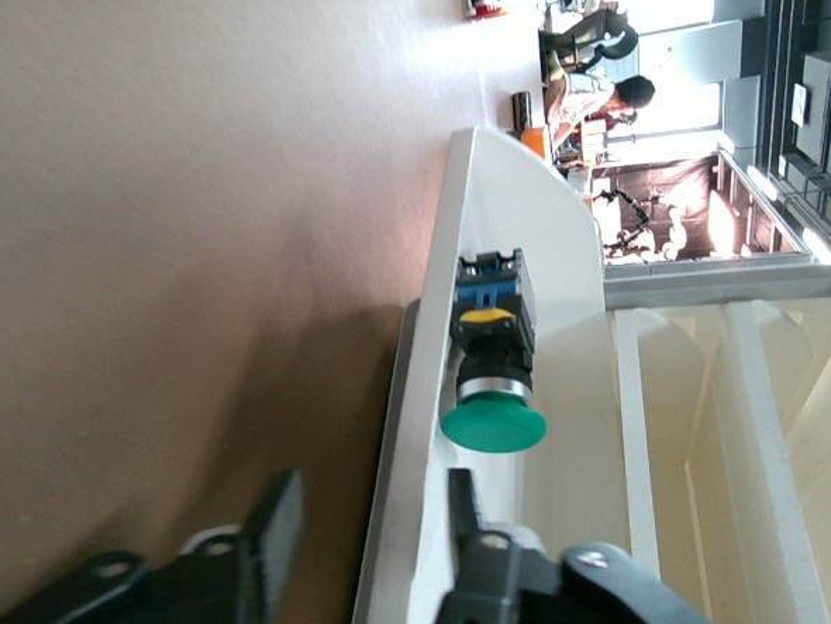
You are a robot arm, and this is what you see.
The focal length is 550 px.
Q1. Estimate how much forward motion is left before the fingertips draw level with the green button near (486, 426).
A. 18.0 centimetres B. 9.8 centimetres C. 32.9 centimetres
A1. B

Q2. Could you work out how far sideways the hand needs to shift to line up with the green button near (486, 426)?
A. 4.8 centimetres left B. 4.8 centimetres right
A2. B

